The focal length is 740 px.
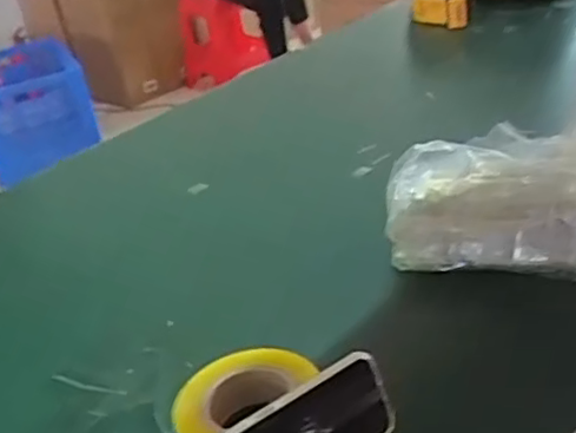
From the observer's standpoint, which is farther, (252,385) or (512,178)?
(512,178)

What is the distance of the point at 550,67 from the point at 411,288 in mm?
1364

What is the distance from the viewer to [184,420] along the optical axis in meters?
0.649

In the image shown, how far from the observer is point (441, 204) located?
34.95 inches

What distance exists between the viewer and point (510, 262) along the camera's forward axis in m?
0.843

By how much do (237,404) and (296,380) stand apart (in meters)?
0.060

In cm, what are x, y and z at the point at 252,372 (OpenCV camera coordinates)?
(-3.3, 14.6, 69.6)

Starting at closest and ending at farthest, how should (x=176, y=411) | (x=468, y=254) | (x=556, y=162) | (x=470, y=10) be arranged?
1. (x=176, y=411)
2. (x=468, y=254)
3. (x=556, y=162)
4. (x=470, y=10)

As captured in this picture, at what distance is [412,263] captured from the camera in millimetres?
881

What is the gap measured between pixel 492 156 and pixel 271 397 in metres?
0.485

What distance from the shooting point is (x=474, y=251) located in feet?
2.777

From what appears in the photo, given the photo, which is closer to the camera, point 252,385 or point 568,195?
point 252,385

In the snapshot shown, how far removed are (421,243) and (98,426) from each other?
408 millimetres

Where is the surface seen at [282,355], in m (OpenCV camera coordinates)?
(-0.006, 0.135, 0.717)

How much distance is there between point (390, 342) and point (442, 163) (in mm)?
265

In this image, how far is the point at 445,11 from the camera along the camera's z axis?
6.209 feet

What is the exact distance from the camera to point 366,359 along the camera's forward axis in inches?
25.49

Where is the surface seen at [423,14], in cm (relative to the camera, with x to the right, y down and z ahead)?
(34.4, -51.3, 185.5)

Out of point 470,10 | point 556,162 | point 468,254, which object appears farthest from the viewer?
point 470,10

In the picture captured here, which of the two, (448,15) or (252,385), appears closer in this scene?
(252,385)

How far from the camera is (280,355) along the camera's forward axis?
716 mm

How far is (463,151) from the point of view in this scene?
100.8cm

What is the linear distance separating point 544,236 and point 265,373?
0.357m
